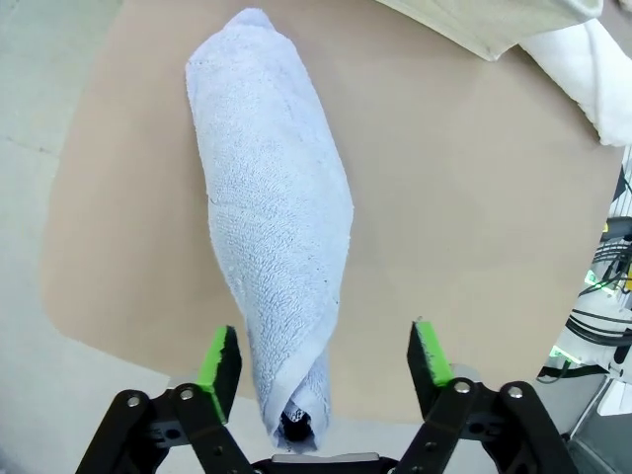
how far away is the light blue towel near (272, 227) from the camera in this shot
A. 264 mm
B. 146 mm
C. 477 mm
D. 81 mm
B
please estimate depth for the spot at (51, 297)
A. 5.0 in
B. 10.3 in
B
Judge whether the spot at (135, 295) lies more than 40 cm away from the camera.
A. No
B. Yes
A
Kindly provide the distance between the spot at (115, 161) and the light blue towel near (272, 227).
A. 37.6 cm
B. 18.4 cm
B
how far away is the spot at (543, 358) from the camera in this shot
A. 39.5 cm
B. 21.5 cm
A
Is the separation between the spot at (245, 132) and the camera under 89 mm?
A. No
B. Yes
A
